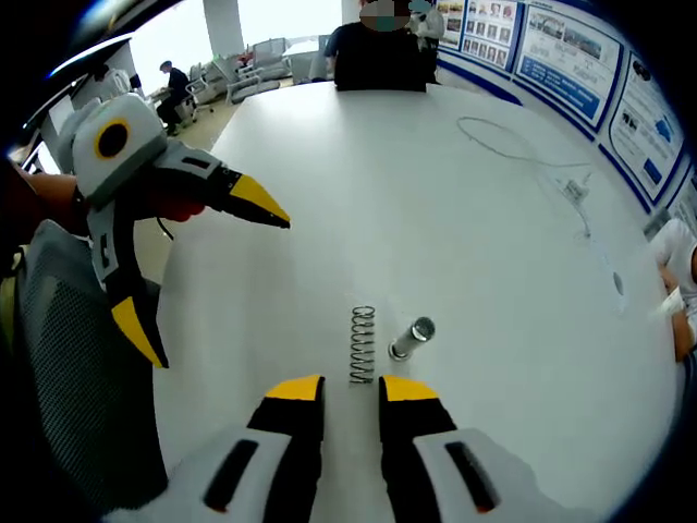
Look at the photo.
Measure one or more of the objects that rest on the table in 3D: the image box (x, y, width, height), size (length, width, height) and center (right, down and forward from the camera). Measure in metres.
1. metal cylinder: [388, 317, 48, 45], [0.013, 0.013, 0.058], [0.034, 0.047, 0.122] m

